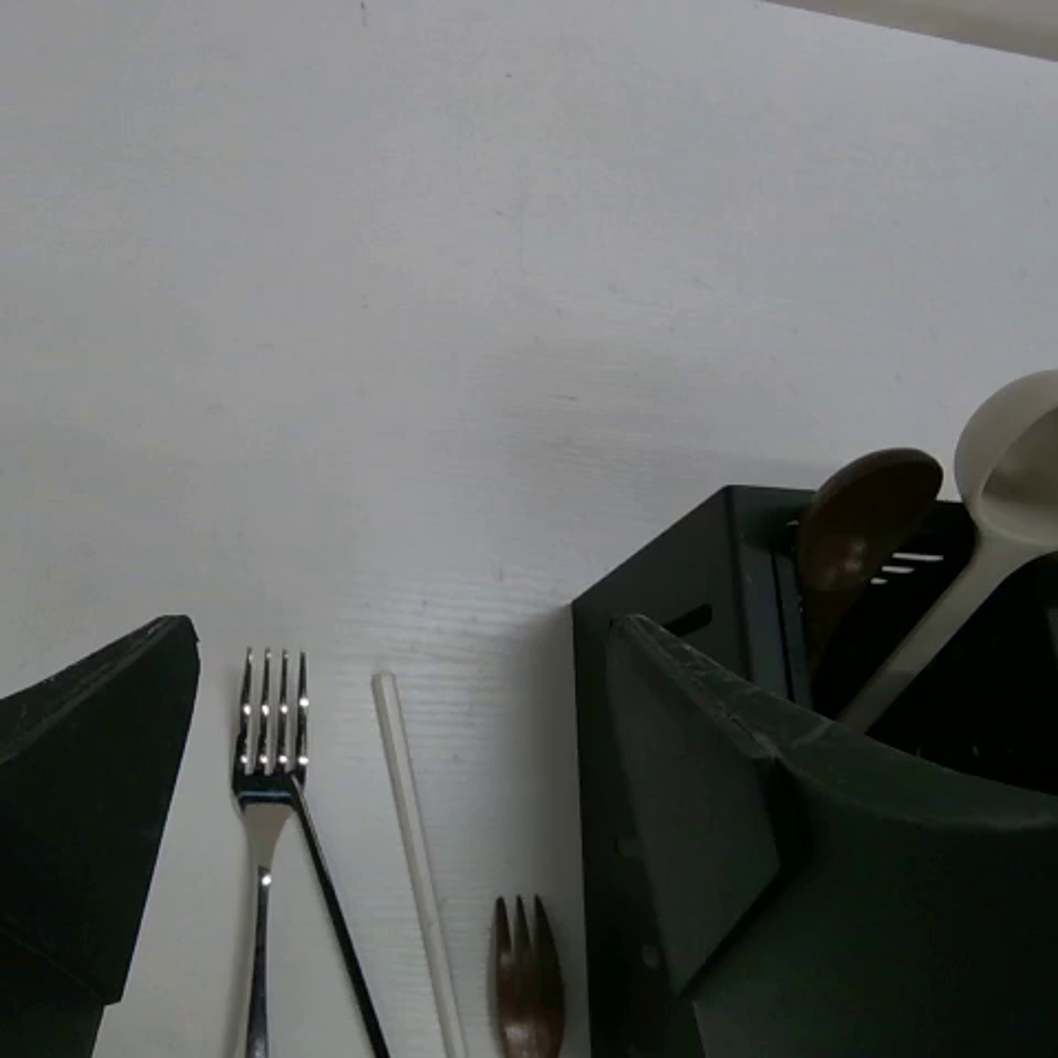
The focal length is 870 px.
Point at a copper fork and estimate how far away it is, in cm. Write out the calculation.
Pixel: (527, 968)
Opposite edges: (494, 977), (560, 977)
Size in the image = 560 − 494 = 66 px
Real size ≈ 2.3 cm
Depth = focal length × real size ÷ size in the image = 870 × 2.3 ÷ 66 = 30.3 cm
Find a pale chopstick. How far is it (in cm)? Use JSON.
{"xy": [386, 688], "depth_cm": 32.2}
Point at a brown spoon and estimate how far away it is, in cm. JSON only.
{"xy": [876, 501], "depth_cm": 20.9}
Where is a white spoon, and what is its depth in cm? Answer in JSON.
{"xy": [1043, 450], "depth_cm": 21.5}
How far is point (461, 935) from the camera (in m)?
0.303
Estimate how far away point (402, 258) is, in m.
0.389
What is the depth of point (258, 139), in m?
0.396
